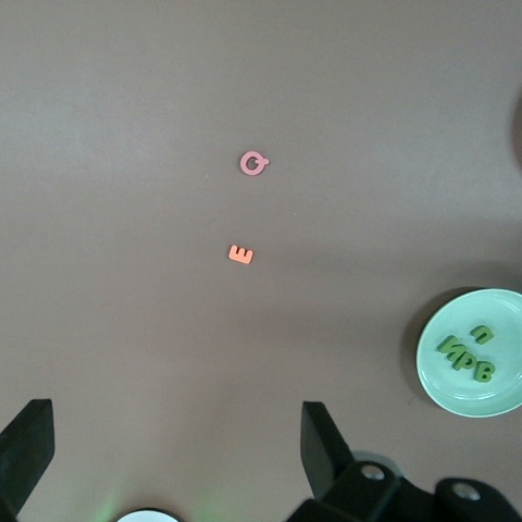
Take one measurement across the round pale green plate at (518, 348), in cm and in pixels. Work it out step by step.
Real size ≈ 19.5 cm
Edges: (482, 290), (482, 417)
Apparent size = 417 - 290 = 127 px
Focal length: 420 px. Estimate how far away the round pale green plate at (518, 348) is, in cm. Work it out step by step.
Depth = focal length · real size / apparent size = 420 · 19.5 / 127 = 64.5 cm
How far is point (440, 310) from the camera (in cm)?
60.0
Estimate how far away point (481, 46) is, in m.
0.560
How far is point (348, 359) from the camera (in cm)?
64.4
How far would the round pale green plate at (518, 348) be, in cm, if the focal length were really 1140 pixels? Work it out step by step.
Depth = focal length · real size / apparent size = 1140 · 19.5 / 127 = 175.0 cm
